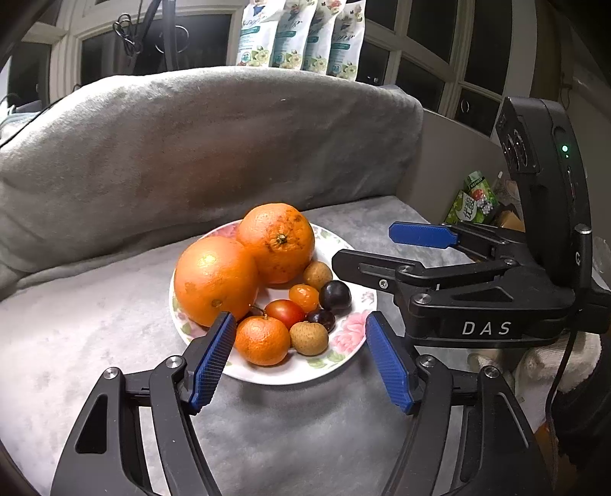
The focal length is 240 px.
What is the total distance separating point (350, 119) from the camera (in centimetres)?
27.1

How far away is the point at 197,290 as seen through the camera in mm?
131

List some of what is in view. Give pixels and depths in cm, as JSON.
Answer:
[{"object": "tomato", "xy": [285, 311], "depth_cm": 17.3}, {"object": "mandarin", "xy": [262, 340], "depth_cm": 13.6}, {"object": "green box", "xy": [472, 202], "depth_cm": 54.6}, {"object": "floral plate", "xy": [267, 376], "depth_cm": 13.6}]

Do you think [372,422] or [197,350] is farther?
[372,422]

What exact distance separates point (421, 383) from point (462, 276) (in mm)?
44

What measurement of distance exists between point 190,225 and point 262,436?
9.03 inches

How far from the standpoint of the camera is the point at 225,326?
0.100m

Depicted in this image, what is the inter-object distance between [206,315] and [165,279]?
0.110 meters

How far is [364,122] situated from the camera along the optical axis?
281 mm

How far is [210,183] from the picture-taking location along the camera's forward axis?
231 millimetres

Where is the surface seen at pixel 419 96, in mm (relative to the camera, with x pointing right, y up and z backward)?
(809, 1074, -1191)

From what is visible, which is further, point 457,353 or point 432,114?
point 432,114

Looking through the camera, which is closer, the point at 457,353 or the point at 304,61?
the point at 457,353

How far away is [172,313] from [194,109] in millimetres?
181

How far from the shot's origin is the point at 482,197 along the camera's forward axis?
1.686 ft

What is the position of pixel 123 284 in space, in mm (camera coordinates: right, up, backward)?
(-189, -33, -196)

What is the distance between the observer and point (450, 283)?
3.10 inches

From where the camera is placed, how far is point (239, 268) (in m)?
0.146
